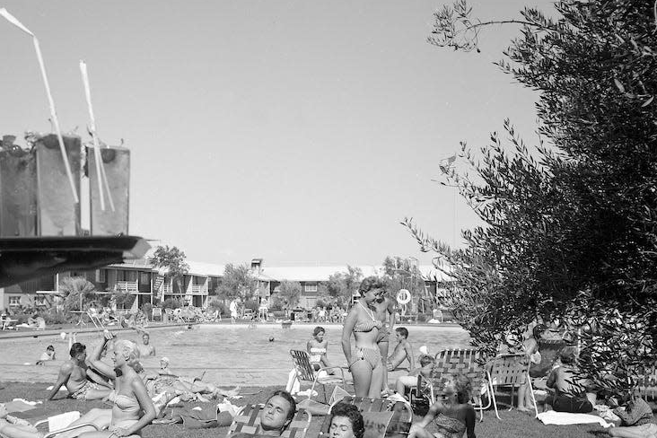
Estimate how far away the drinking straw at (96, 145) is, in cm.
137.7
